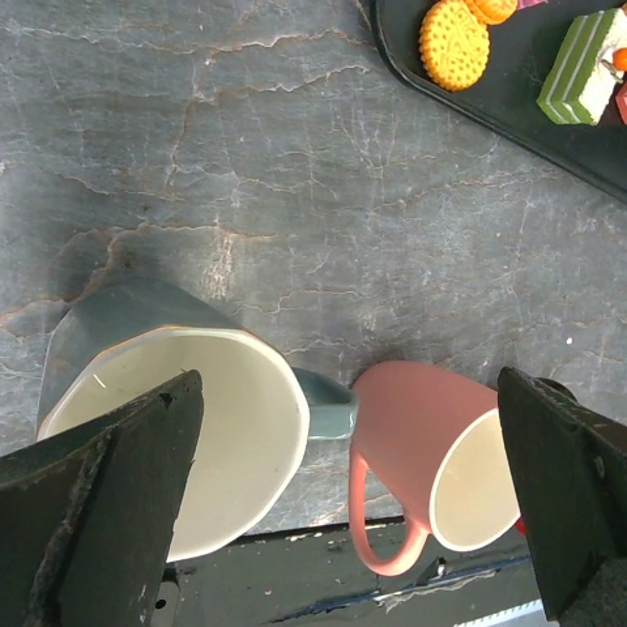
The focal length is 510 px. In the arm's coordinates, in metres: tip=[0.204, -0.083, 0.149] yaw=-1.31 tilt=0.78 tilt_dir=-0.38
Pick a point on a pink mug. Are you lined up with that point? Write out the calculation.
Pink mug: at (427, 434)
Where the gripper would land if lowered straight down: (211, 293)
Error right in the picture ≈ 0.080 m
Error up in the picture ≈ -0.066 m
Picture right, in the arm's axes = (cos(yaw), sin(yaw)) = (cos(-1.31), sin(-1.31)) = (0.258, -0.966)
Picture up, in the arm's axes = (-sin(yaw), cos(yaw)) = (0.966, 0.258)
Move = error right × picture right + error up × picture up = 0.080 × (0.258, -0.966) + (-0.066) × (0.966, 0.258) = (-0.043, -0.094) m
Goal = tip + move = (0.204, -0.083) + (-0.043, -0.094) = (0.161, -0.177) m
Distance to move = √((-0.043)² + (-0.094)²) = 0.103 m
Lined up (within 0.02 m)? 0.103 ≥ 0.02, so no
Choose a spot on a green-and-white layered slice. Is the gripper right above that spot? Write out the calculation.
Green-and-white layered slice: at (575, 97)
Where the gripper would land if lowered straight down: (211, 293)
Error right in the picture ≈ 0.231 m
Error up in the picture ≈ 0.107 m
Picture right, in the arm's axes = (cos(yaw), sin(yaw)) = (cos(-1.31), sin(-1.31)) = (0.258, -0.966)
Picture up, in the arm's axes = (-sin(yaw), cos(yaw)) = (0.966, 0.258)
Move = error right × picture right + error up × picture up = 0.231 × (0.258, -0.966) + 0.107 × (0.966, 0.258) = (0.163, -0.196) m
Goal = tip + move = (0.204, -0.083) + (0.163, -0.196) = (0.367, -0.279) m
Distance to move = √(0.163² + (-0.196)²) = 0.255 m
Lined up (within 0.02 m)? 0.255 ≥ 0.02, so no
